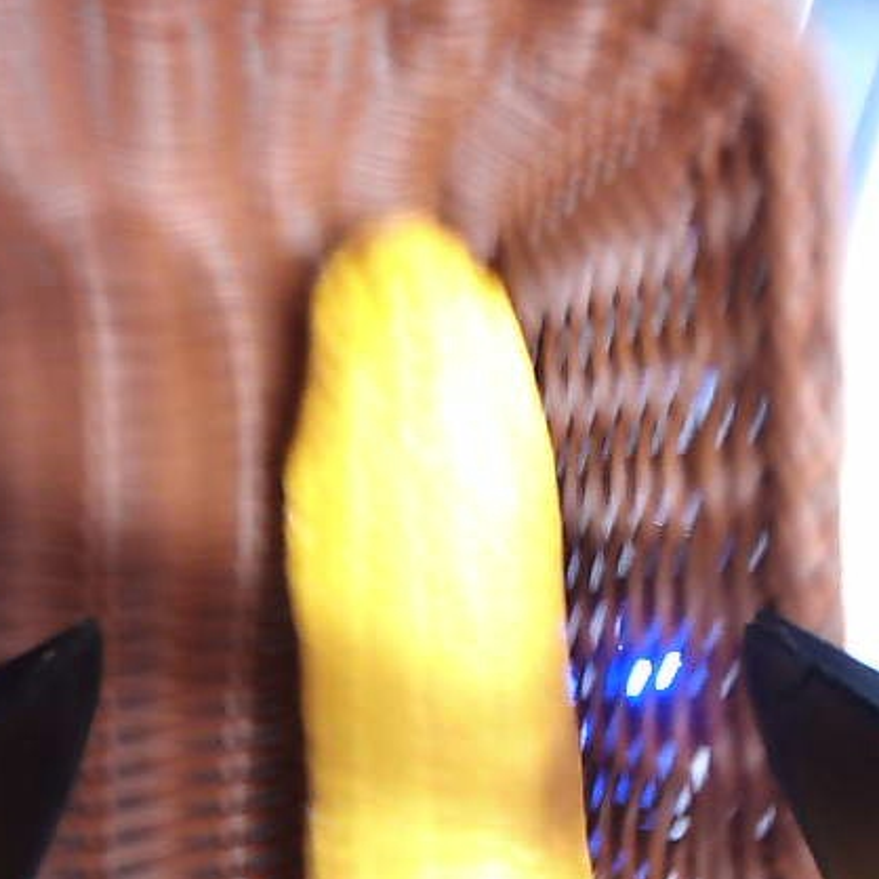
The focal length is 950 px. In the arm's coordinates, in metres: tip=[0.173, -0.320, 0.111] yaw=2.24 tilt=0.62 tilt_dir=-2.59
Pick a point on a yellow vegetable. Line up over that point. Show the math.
Yellow vegetable: at (432, 644)
Going straight down, the gripper lands at: (402, 667)
Gap right in the picture ≈ 0.006 m
Gap up in the picture ≈ 0.004 m
Picture right, in the arm's axes = (cos(yaw), sin(yaw)) = (cos(2.24), sin(2.24)) = (-0.620, 0.784)
Picture up, in the arm's axes = (-sin(yaw), cos(yaw)) = (-0.784, -0.620)
Move = gap right · picture right + gap up · picture up = 0.006 · (-0.620, 0.784) + 0.004 · (-0.784, -0.620) = (-0.007, 0.002) m
Goal = tip + move = (0.173, -0.320) + (-0.007, 0.002) = (0.166, -0.318) m
Length of the move = √((-0.007)² + 0.002²) = 0.007 m
Lined up to begin with (within 0.02 m)? 0.007 < 0.02, so yes
